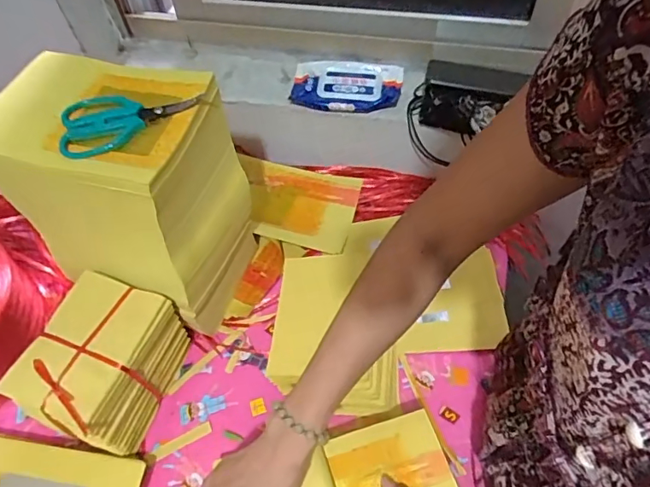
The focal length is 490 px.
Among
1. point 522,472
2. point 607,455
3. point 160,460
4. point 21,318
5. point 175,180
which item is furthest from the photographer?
point 21,318

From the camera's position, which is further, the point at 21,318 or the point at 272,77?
the point at 272,77

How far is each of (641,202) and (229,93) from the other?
0.68 m

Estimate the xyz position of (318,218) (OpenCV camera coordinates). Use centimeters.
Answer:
(-1.2, -4.0, 77.4)

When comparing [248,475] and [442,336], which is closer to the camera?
[248,475]

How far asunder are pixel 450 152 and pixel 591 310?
0.51 m

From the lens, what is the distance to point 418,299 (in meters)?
0.43

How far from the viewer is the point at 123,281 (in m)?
0.60

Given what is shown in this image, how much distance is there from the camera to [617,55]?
0.793ft

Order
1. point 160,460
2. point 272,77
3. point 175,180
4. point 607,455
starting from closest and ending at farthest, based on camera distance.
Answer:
point 607,455, point 175,180, point 160,460, point 272,77

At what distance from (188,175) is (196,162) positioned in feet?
0.06

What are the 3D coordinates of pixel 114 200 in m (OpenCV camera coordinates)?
(-0.213, -0.044, 0.490)

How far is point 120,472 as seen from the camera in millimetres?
561

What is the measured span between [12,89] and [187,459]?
0.47 m

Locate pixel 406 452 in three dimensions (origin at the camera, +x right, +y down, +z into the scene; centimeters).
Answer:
(8.5, 22.0, 52.2)

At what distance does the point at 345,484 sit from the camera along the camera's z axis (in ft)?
1.69

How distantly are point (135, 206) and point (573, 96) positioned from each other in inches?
15.39

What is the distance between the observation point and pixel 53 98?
0.53m

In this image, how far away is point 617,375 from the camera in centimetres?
25.3

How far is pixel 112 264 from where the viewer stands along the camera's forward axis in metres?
0.59

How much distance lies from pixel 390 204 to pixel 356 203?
0.177 ft

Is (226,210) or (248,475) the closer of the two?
(248,475)

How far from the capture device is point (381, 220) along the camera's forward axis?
0.76 metres
